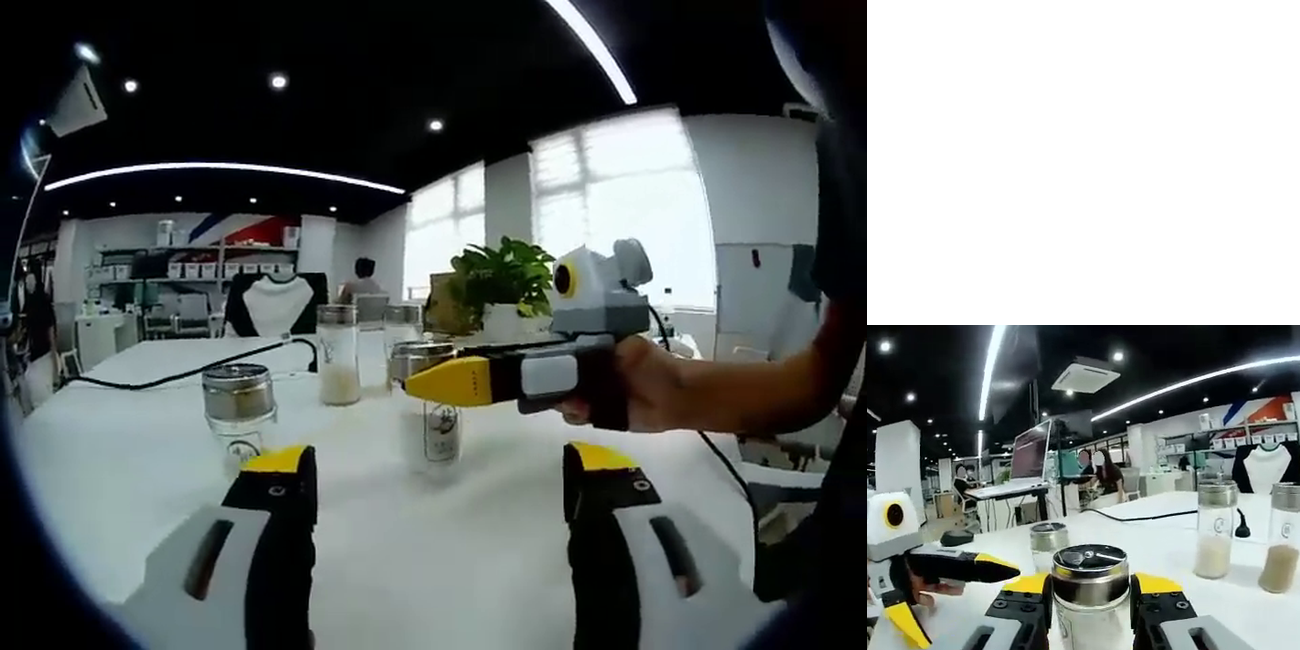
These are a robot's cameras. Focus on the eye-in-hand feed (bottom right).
Depth of the seasoning bottle near (1089, 620) from the viewer? [metres] Digits only. 0.09
Is the point at (945, 511) further away from the camera than the point at (1238, 604)? Reply YES or NO. YES.
Does the point at (1200, 449) lie farther from the camera than the point at (1202, 420)? Reply YES or NO. NO.
Can you measure the point at (1217, 618) to the seasoning bottle near (1089, 620)? [metres] Digits only. 0.14
I want to know how far the point at (980, 359) is from the camera. [metres] Digits only. 2.16
Please tell me the depth of the point at (1113, 486) as seen from the camera. [metres] Digits only. 2.30
